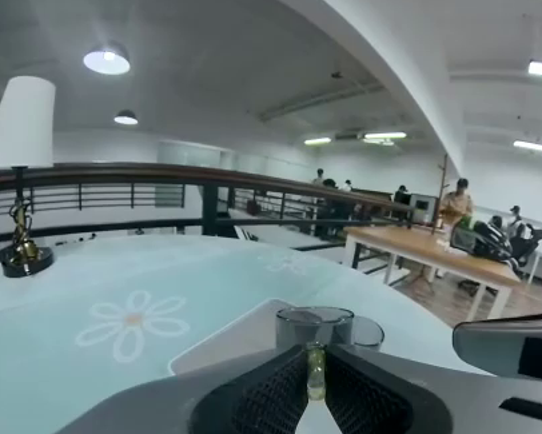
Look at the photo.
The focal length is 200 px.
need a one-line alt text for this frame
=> Wide-angle view from a gripper over a pale blue flower-patterned tabletop in a large indoor workspace with people in the background.
The spot at pixel 447,345 is how far from the camera?
=> 0.2 m from the camera.
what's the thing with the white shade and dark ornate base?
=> It's a table lamp.
What depth would a depth sensor at the camera report for the grey tray @ 230,335?
=> Close to 0.2 m.
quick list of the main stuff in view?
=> table, lamp, tray, glasses, gripper, railing, desk, people, ceiling lights
I want to know how far the spot at pixel 473,180 is from the camera.
=> The depth is 3.6 m.
